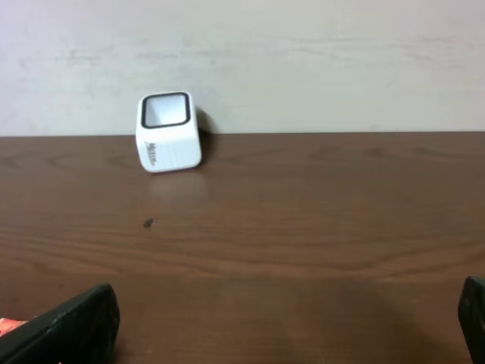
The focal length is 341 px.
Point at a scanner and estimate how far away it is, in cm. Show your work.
Location: (168, 132)
Endpoints: (135, 136), (198, 128)
Size in the image = √((198 - 135)² + (136 - 128)²) = 64 px
Real size ≈ 8.7 cm
Distance = focal length · real size / size in the image = 341 · 8.7 / 64 = 46.4 cm
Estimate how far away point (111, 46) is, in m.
0.55
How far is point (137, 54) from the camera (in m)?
0.55
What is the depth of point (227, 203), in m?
0.42
